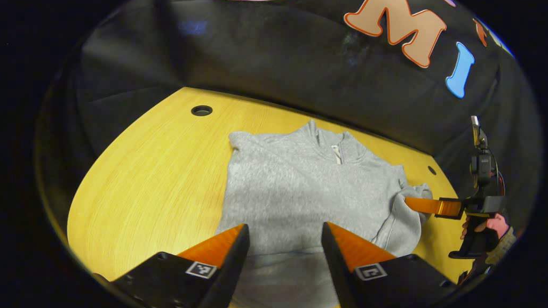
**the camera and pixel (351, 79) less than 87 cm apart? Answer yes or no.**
yes

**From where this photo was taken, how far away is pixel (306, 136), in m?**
around 0.339 m

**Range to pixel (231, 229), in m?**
around 0.130 m

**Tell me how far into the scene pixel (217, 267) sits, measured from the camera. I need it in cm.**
around 7.2 cm

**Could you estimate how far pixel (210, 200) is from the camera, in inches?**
around 8.2 in

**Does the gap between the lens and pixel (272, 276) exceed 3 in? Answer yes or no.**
yes

